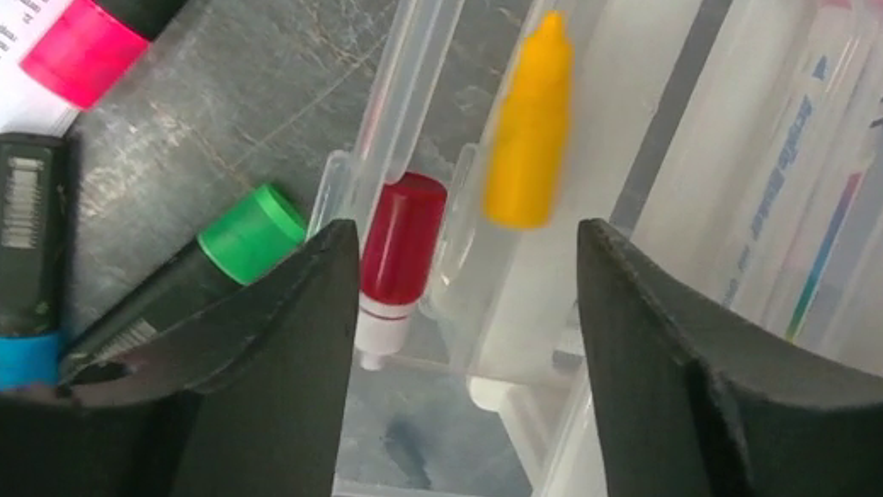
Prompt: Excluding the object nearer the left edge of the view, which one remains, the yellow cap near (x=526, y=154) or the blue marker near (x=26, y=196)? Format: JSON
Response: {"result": "the yellow cap"}

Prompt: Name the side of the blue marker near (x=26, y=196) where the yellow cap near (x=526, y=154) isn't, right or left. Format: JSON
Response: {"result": "left"}

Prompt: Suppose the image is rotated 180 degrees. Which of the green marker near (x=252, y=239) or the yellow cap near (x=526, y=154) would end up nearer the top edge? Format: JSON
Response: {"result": "the green marker"}

